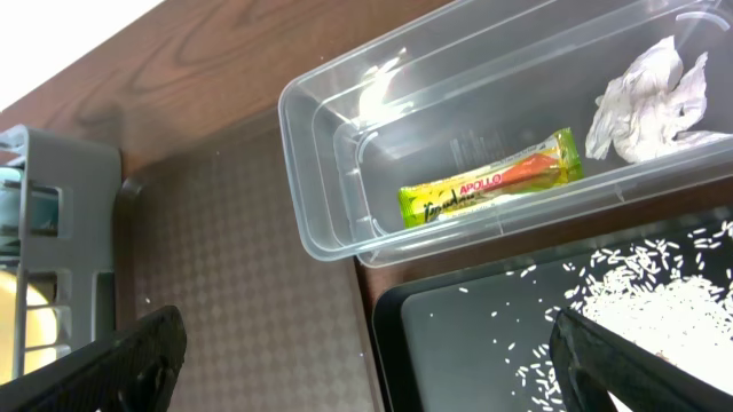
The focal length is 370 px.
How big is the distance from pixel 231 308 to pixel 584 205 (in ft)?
1.086

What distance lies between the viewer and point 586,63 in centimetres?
28.4

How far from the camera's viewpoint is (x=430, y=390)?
290 mm

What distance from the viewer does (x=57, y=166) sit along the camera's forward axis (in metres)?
0.415

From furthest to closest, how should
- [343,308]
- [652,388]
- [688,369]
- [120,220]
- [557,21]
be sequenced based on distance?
[120,220]
[343,308]
[557,21]
[688,369]
[652,388]

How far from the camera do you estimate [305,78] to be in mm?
259

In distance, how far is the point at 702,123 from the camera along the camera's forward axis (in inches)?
9.80

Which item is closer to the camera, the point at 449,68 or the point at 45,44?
the point at 449,68

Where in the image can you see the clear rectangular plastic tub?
(333, 223)

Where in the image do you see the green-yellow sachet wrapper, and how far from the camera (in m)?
(487, 189), 0.284 m

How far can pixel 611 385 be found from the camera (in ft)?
0.248

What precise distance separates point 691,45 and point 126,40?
0.639 meters

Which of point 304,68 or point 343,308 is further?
point 304,68

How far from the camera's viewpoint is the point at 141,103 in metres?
0.490

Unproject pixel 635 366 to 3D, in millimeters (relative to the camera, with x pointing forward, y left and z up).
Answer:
(70, -51, -31)

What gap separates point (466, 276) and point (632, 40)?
216 millimetres

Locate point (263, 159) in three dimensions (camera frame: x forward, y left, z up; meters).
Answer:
(0.390, 0.104, 0.047)

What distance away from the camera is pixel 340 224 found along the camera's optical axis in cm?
29.1

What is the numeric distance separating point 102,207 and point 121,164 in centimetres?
6.8
